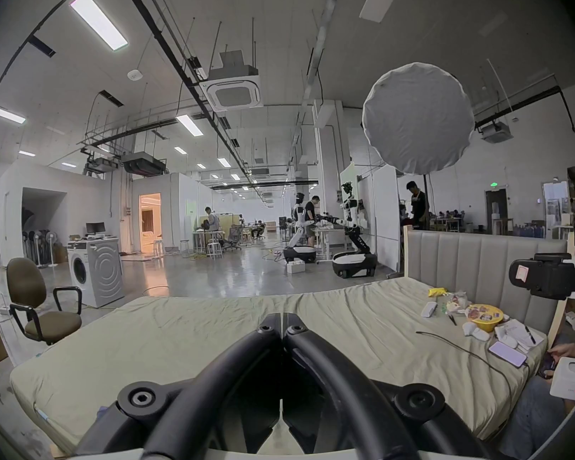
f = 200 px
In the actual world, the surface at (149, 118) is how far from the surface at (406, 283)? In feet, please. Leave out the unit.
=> 26.9
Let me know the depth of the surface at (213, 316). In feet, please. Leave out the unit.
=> 3.1
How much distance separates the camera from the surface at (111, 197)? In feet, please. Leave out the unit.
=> 18.3
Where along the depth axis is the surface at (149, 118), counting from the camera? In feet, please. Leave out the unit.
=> 17.4
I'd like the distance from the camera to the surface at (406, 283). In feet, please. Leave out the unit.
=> 3.9
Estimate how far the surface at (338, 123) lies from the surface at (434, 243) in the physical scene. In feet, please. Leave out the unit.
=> 21.3
